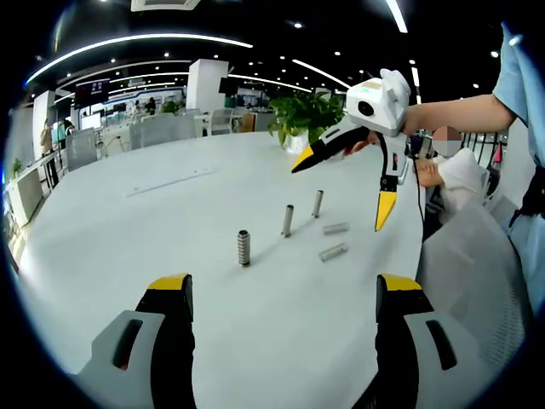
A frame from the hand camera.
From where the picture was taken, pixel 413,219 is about 0.394 meters away.
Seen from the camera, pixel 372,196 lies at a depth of 0.492 meters.
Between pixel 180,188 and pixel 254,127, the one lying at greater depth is pixel 254,127.
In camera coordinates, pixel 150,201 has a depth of 0.354 meters.
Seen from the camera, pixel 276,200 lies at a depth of 0.414 meters.
